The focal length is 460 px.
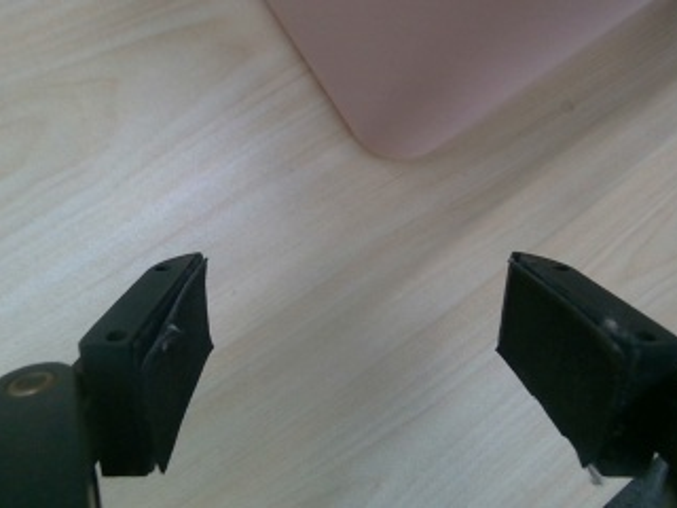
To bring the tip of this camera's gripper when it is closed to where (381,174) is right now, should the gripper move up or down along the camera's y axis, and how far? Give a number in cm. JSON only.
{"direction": "up", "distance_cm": 4.0}

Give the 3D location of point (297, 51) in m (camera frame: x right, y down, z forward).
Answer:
(-0.017, -0.083, 0.187)

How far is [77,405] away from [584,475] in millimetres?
216

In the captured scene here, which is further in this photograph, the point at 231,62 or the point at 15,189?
the point at 231,62

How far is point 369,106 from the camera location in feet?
0.630

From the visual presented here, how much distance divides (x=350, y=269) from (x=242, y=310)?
0.045m

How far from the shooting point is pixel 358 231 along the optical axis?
0.612 ft

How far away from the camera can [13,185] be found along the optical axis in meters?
0.155

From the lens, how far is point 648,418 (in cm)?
7.3

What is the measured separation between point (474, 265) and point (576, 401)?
0.121 m

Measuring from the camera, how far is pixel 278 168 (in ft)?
0.591

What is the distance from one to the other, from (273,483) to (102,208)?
12.0 centimetres

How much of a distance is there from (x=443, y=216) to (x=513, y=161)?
43 millimetres

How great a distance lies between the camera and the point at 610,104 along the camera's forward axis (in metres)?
0.225

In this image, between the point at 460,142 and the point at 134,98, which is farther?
the point at 460,142

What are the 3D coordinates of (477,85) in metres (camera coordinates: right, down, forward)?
(0.061, -0.074, 0.206)

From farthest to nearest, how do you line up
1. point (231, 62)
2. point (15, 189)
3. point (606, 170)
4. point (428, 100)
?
point (606, 170) → point (428, 100) → point (231, 62) → point (15, 189)

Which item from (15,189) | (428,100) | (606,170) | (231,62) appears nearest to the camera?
(15,189)

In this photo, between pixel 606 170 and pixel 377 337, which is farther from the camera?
pixel 606 170

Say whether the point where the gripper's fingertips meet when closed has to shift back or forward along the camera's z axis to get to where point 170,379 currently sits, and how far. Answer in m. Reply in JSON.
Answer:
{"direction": "back", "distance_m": 0.036}

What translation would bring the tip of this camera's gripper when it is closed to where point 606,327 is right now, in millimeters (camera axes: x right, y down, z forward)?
(40, 4, -39)

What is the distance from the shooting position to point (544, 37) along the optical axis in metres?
0.218

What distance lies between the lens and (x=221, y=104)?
0.579 feet

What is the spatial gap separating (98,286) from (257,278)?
0.057 m

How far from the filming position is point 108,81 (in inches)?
6.56

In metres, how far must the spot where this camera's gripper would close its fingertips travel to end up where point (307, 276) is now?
0.068

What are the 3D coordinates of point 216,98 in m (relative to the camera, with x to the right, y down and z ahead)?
(-0.048, -0.061, 0.176)
